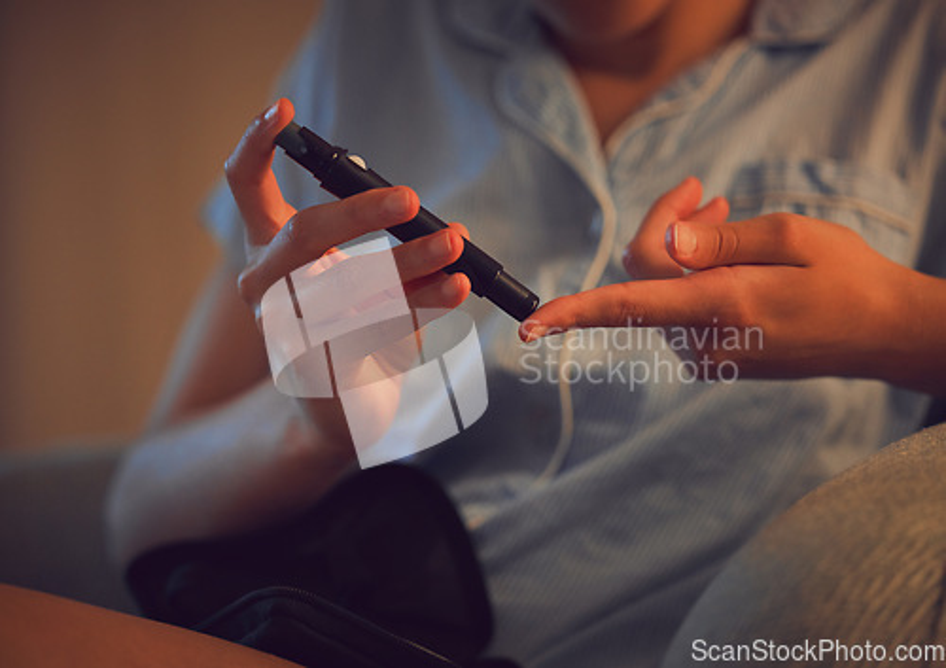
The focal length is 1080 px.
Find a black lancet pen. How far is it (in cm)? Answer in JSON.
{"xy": [422, 224], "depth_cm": 36.4}
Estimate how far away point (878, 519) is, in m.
0.340
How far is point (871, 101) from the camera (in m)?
0.523
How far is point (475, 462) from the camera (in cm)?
53.1
